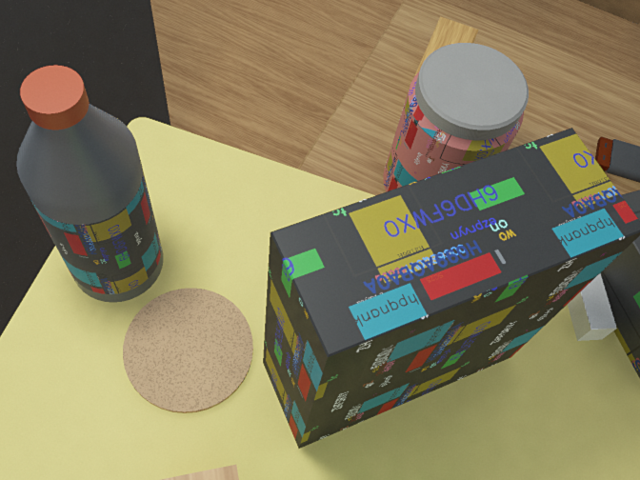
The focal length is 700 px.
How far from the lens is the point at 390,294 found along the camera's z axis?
30.5 centimetres

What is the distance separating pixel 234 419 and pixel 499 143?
0.251m

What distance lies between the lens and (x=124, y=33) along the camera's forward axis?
0.858m

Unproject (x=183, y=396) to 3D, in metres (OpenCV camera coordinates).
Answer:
(-0.091, 0.104, 0.464)

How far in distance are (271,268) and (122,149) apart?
11.5 centimetres

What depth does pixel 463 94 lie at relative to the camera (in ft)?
1.470

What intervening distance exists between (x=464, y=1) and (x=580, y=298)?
137.0 centimetres

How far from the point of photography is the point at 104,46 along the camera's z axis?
82.8cm

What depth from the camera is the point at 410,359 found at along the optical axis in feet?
1.192

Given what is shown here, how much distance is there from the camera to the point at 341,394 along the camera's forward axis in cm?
36.6

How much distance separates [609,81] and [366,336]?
45.3 cm

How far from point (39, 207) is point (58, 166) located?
0.039 meters

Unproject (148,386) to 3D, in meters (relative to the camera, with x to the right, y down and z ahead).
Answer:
(-0.115, 0.098, 0.465)

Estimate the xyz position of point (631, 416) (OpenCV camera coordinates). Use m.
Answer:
(0.216, 0.122, 0.490)

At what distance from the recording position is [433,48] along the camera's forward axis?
583 millimetres

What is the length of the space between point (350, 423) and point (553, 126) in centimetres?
31.8

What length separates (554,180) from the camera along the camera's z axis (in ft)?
1.117

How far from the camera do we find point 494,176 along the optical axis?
33.8cm
